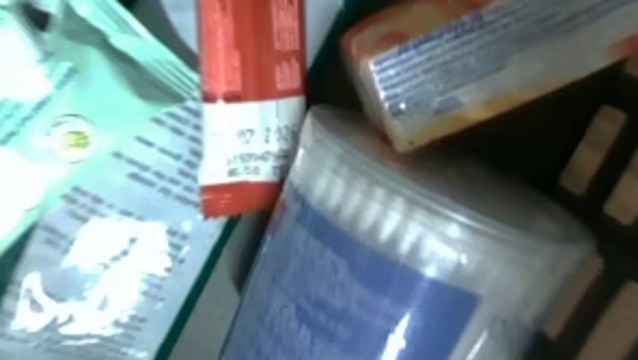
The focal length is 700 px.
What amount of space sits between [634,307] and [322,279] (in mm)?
77

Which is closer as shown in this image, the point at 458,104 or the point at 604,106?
the point at 458,104

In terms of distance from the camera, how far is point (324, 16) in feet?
0.663

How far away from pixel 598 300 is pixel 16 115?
155 millimetres

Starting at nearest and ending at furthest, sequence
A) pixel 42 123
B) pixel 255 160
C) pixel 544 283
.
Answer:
pixel 544 283
pixel 42 123
pixel 255 160

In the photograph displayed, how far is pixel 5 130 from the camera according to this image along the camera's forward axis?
0.579ft

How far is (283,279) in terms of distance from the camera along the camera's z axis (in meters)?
0.170

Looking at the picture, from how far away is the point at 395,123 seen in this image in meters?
0.168

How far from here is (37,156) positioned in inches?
7.09

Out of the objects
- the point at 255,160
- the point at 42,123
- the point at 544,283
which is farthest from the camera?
the point at 255,160

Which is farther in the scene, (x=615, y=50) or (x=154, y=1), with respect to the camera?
(x=154, y=1)

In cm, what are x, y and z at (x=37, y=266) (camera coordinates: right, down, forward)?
(-8.6, 2.6, 21.0)

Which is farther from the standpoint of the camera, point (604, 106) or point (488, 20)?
point (604, 106)

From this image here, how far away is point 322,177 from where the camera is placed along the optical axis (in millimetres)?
164

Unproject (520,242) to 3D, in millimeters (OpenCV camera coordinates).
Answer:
(44, 14, 151)

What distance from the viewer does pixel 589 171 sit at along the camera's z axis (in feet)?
0.662

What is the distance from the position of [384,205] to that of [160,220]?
8.5 centimetres

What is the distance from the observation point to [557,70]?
0.169m

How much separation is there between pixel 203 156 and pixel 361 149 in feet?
0.185

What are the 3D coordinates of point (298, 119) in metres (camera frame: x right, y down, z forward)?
(-0.006, -0.017, 0.201)

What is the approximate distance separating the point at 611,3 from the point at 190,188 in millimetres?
122

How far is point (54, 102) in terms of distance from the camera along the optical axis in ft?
0.581
